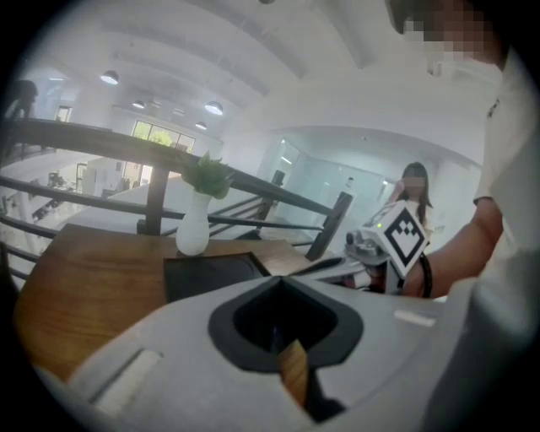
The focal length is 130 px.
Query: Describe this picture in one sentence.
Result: A fisheye view from a gripper shows a table with a white vase of green leaves and a flat black item beside a railing, with a person's arm and a device bearing a black-and-white square marker on the right, and a long-haired person in the background of a bright white room.
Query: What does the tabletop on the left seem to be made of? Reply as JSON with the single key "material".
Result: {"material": "wood"}
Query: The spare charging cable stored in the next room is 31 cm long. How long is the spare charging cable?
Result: 31 cm
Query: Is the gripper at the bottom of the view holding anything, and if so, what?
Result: Nothing that can be clearly seen
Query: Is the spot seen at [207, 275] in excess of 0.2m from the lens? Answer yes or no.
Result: yes
